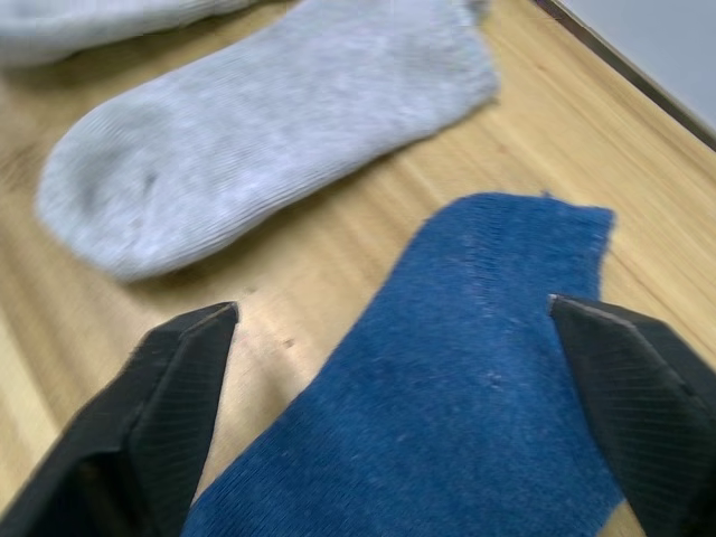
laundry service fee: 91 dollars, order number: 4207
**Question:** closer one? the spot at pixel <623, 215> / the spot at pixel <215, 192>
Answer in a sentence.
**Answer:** The spot at pixel <215, 192> is the nearer one.

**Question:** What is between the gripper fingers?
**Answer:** A blue sock-like piece of fabric

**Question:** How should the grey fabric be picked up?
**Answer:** Pinch a fold of it gently and lift slowly, since it is soft and will droop.

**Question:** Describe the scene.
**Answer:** A blue piece of knit fabric, which looks like a sock, lies on a light wooden surface between two dark gripper fingers. Grey knit items that also look like socks lie farther back, and a pale grey surface shows in the top right corner.

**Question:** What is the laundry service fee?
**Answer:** The laundry service fee is 91 dollars.

